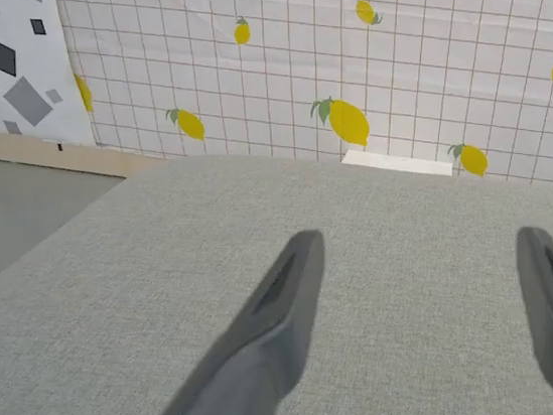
Which is the more faraway one, pixel (87, 178) or the lemon-printed panel at (412, 14)? Answer: Pixel (87, 178).
Can you tell how far pixel (294, 26) is from the camera (mm)? Roughly is fine. Answer: Roughly 858 mm.
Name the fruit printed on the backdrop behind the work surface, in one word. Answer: Lemon
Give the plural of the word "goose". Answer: The plural is "geese".
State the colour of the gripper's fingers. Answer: The gripper's fingers are grey.
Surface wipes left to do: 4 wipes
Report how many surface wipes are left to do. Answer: There are 4 wipes left to do.
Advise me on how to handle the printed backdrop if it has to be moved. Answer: Hold it by its edges and move it gently so it doesn't crease or tear.
Give me the direct distance from pixel (294, 26) to the lemon-printed panel at (412, 14). Use mm. Roughly is fine. Answer: Roughly 202 mm.
